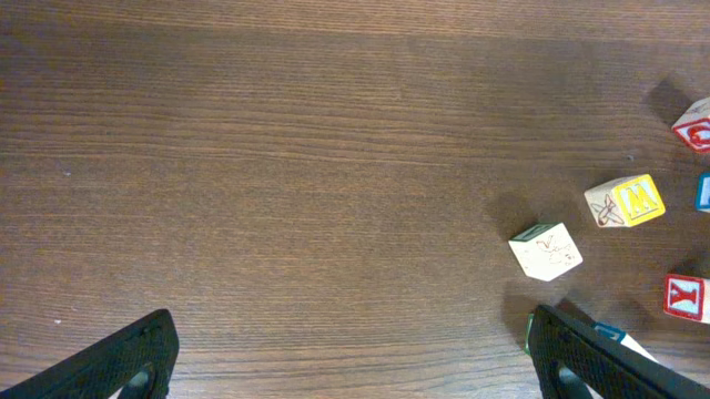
Lateral shift needed to align the end effector with the red-edged block at column 686, row 305 (inches)? Just the number. Use signs: + is right. 9.5
Tell me whether the jaws would still fall short of the red-edged block at column 686, row 305 once pushed 2 in along their axis. Reply YES or NO. YES
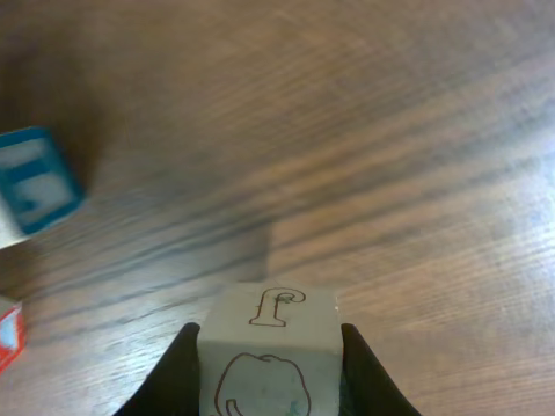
Lateral shift needed to align the end effector with the blue-topped block (inches)? Just the number. Use signs: + is right. -3.0
Tell me whether the jaws would still fall short of the blue-topped block once pushed 0.9 in along their axis. Reply YES or NO. YES
